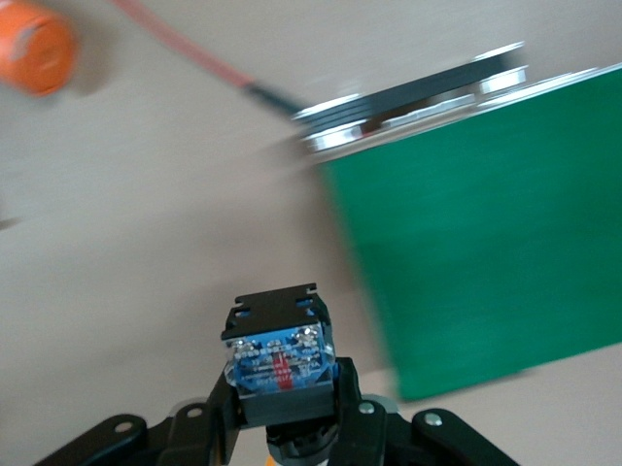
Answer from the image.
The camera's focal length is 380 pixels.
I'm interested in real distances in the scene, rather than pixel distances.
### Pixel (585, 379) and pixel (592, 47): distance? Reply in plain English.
My estimate is 0.250 meters.

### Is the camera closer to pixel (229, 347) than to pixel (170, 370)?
Yes

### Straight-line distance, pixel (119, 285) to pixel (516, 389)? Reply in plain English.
Close to 0.323 meters.

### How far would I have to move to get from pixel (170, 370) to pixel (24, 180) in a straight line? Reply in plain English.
My estimate is 0.171 meters.

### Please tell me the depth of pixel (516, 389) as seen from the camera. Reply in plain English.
Estimated at 0.305 meters.

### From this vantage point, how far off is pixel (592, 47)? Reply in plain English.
0.239 meters.

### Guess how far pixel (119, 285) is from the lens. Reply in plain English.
Around 0.275 meters.

